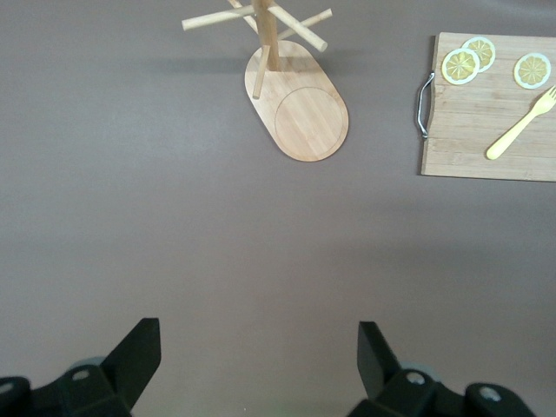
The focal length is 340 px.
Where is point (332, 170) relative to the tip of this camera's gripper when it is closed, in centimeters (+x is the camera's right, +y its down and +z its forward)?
(10.4, -13.8, 44.7)

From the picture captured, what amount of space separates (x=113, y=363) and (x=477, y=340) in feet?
2.38

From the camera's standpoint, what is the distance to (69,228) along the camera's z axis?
63.3 centimetres

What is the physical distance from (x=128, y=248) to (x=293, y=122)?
38.8 centimetres

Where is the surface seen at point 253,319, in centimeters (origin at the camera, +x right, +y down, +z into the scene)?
(-5.3, 20.8, 65.5)

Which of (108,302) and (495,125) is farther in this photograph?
(108,302)

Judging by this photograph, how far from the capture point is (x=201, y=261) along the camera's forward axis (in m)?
0.64

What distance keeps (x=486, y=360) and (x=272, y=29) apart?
2.337ft

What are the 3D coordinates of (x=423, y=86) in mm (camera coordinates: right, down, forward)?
(249, -219, 583)

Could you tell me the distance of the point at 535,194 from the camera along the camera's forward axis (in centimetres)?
61.2

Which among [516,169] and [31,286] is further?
[31,286]

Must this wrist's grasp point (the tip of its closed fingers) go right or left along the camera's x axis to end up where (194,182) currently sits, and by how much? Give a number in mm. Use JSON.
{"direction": "left", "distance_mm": 148}

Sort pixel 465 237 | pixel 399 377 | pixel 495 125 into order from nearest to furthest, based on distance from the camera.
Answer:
pixel 399 377
pixel 495 125
pixel 465 237

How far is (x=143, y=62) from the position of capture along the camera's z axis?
1.932ft

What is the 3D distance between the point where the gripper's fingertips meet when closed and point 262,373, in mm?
571

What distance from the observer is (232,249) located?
635mm

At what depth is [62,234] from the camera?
2.083 ft

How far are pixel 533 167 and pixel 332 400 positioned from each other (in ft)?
1.90

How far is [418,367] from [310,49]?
2.089 ft

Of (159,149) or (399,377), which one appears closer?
(399,377)

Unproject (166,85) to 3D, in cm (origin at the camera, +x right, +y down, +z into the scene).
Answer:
(-20.3, -22.5, 59.4)

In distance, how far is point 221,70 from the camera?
0.59 meters

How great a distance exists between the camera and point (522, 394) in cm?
67.0

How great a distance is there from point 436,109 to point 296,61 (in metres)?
0.26

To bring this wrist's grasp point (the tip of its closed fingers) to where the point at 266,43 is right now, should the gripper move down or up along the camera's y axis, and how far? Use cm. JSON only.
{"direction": "up", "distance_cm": 28.8}

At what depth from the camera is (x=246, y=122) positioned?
0.60m

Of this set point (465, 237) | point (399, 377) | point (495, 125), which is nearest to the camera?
point (399, 377)
